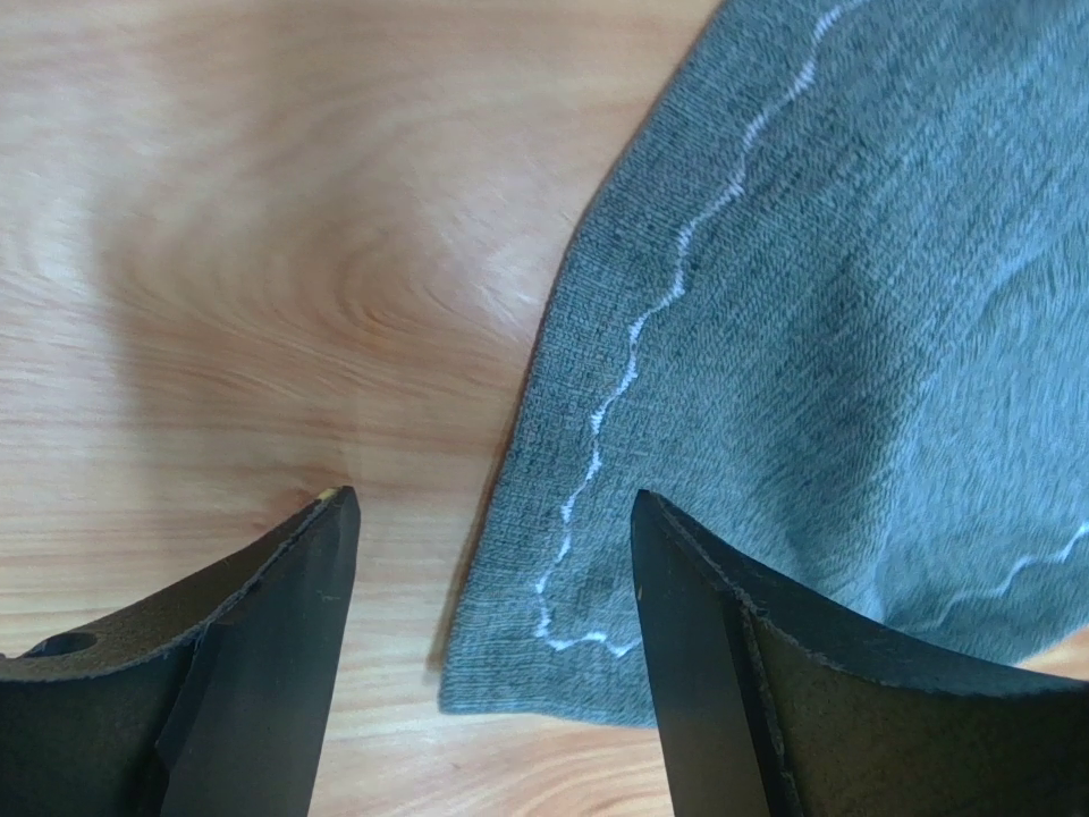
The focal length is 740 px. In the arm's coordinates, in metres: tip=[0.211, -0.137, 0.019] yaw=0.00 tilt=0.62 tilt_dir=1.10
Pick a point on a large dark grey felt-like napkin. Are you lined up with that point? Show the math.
Large dark grey felt-like napkin: pixel (868, 342)
Where the gripper would land if it went straight down: (474, 481)
Offset right in the picture ≈ 0.081 m
Offset up in the picture ≈ 0.032 m
Picture right, in the arm's axes = (cos(yaw), sin(yaw)) = (cos(0.00), sin(0.00)) = (1.000, 0.000)
Picture up, in the arm's axes = (-sin(yaw), cos(yaw)) = (0.000, 1.000)
Move = offset right × picture right + offset up × picture up = 0.081 × (1.000, 0.000) + 0.032 × (0.000, 1.000) = (0.081, 0.032) m
New position = tip + move = (0.211, -0.137) + (0.081, 0.032) = (0.292, -0.105) m
Length of the move = √(0.081² + 0.032²) = 0.087 m
Lined up (within 0.02 m)? 0.087 ≥ 0.02, so no
